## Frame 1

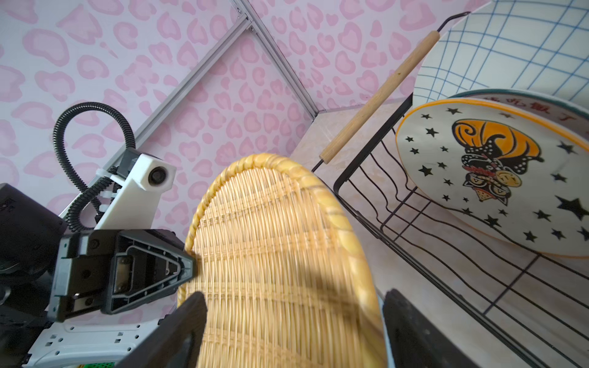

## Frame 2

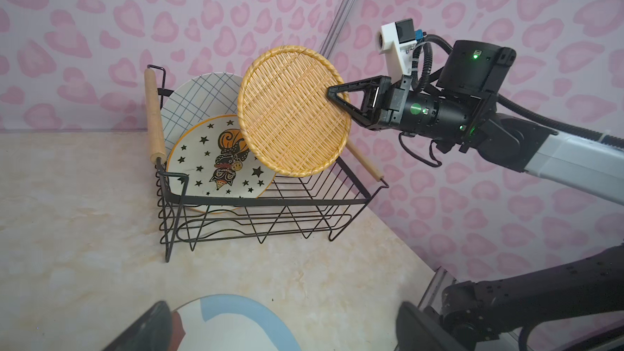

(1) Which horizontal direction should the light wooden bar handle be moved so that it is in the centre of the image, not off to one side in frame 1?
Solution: left
